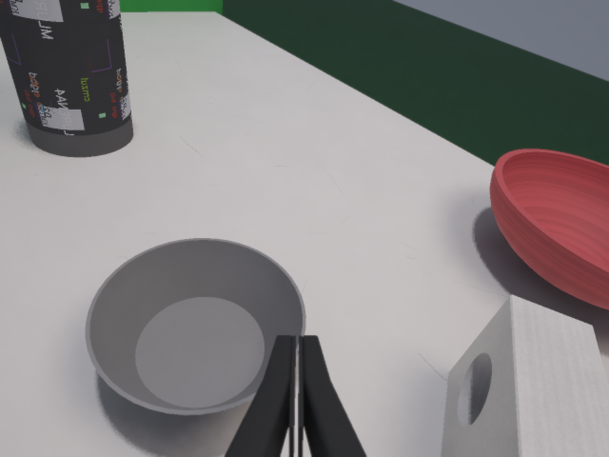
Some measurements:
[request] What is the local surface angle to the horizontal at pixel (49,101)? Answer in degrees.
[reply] 90 deg.
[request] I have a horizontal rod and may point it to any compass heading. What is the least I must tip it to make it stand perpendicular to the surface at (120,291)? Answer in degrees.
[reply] 25 deg.
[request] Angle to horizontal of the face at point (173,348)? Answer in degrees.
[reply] 0 deg.
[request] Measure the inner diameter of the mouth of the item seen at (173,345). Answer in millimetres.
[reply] 73 millimeters.
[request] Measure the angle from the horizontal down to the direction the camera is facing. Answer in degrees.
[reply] 40 deg.
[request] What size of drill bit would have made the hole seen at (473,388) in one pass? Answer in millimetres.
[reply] 27 millimeters.
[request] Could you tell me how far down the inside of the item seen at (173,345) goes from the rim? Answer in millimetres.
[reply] 24 millimeters.
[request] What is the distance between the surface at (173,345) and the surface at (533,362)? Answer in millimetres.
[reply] 127 millimeters.
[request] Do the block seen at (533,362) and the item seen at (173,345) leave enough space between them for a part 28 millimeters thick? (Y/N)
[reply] Y.
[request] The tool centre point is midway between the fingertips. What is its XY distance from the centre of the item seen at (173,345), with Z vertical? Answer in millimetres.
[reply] 45 millimeters.
